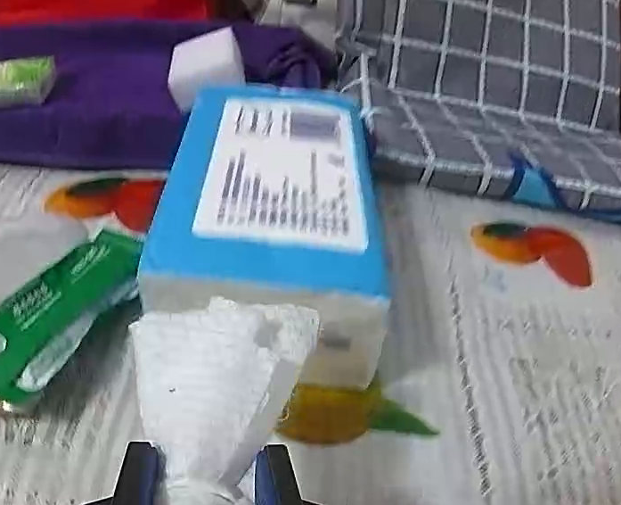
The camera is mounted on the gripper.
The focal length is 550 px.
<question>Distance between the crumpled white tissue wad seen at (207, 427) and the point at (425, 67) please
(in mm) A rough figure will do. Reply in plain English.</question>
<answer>~386 millimetres</answer>
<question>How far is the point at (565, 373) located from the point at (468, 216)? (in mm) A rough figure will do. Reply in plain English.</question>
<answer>About 119 millimetres.</answer>
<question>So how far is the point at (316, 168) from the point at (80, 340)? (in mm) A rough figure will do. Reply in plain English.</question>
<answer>I get 122 millimetres.</answer>
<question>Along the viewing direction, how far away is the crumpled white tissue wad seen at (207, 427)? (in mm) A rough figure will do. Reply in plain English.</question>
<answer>114 millimetres.</answer>
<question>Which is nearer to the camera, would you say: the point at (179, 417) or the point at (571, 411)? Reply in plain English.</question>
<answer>The point at (179, 417) is the nearer one.</answer>
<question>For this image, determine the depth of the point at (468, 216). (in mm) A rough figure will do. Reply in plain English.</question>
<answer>328 millimetres from the camera.</answer>
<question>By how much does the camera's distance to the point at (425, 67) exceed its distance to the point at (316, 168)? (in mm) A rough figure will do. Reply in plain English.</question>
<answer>192 millimetres behind.</answer>
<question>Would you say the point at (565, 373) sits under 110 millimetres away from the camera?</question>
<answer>No</answer>
